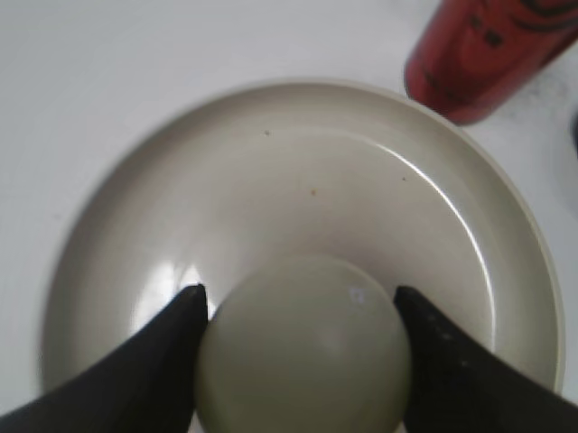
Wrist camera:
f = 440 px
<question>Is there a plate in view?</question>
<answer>Yes, there is.</answer>
<question>Would you say the spot at pixel (x=561, y=188) is behind the point at (x=303, y=352), depth-wise, from the camera's view? Answer in JSON.</question>
<answer>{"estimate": true}</answer>
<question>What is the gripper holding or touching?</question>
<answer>It appears to be holding a smooth, rounded, greenish-beige object between its dark fingers.</answer>
<question>Please determine how far apart the point at (x=303, y=352) and the spot at pixel (x=76, y=205) are. In m, please. Answer in JSON.</question>
<answer>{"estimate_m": 0.161}</answer>
<question>Depth-wise, how much farther is the spot at pixel (x=75, y=131) than the spot at pixel (x=374, y=416)? In m, please. Answer in JSON.</question>
<answer>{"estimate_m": 0.129}</answer>
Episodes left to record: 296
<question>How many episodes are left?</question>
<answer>296 episodes</answer>
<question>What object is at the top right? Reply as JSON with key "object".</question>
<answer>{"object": "red cylindrical object"}</answer>
